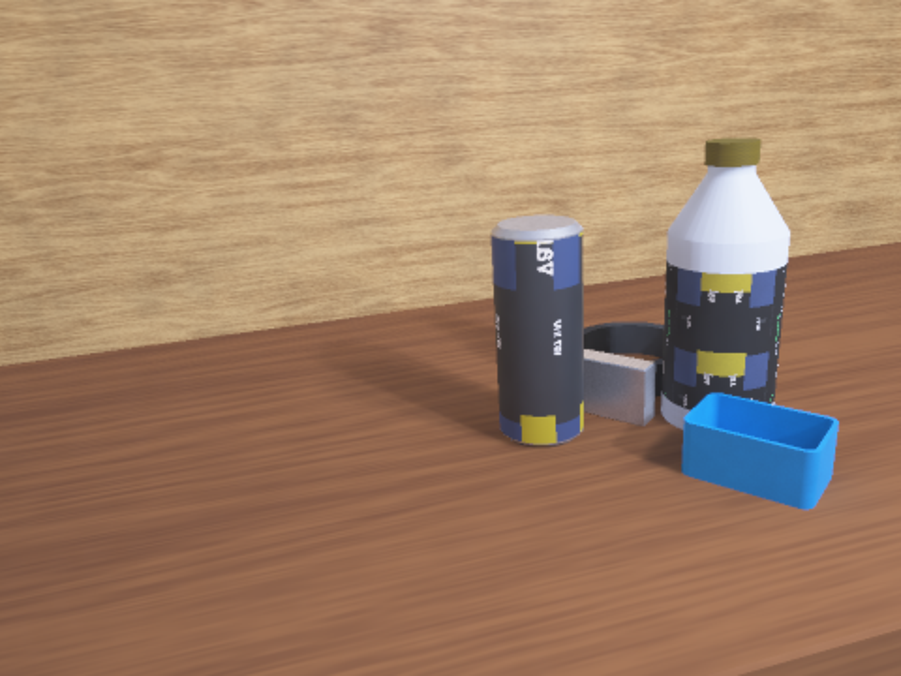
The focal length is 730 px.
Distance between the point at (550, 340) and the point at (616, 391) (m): 0.076
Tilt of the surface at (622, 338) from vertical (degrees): 0
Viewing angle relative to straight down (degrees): 70
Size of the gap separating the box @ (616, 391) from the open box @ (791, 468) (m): 0.040
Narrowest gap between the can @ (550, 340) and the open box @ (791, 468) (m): 0.065
